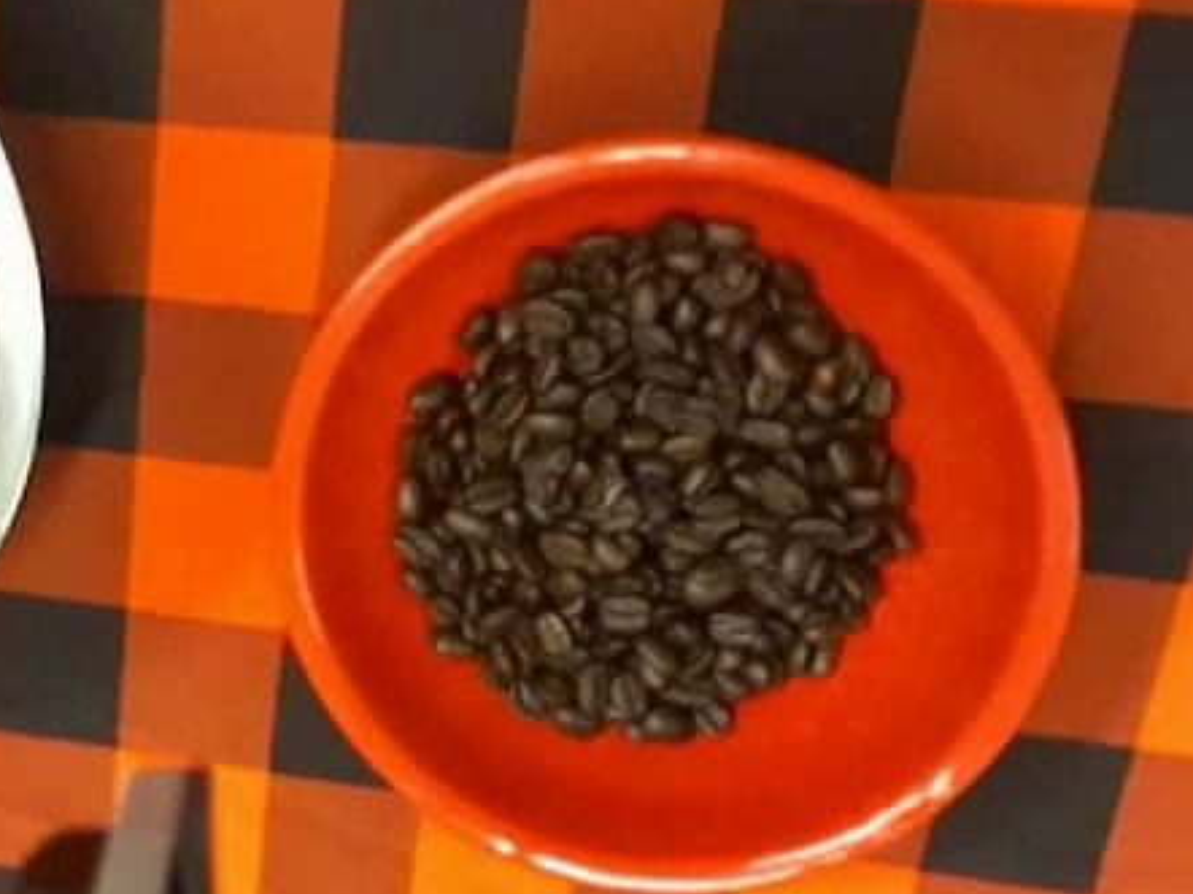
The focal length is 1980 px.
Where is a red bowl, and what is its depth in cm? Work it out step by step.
Location: (727, 811)
Endpoints: (288, 553), (1075, 474)
Apparent span = sqrt((1075 - 288)^2 + (553 - 474)^2) = 791 px
Actual span ≈ 17.1 cm
Depth = focal length * actual span / apparent span = 1980 * 17.1 / 791 = 42.8 cm
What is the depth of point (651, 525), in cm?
45.6
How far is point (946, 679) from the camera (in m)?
0.45
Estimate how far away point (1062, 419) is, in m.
0.41
